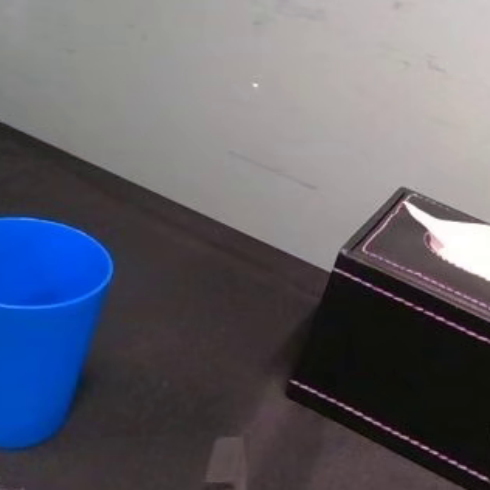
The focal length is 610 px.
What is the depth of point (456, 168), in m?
0.666
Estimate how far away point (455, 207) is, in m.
0.681
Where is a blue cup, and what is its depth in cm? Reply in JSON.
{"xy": [22, 282], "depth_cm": 26.7}
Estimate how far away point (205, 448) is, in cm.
28.7
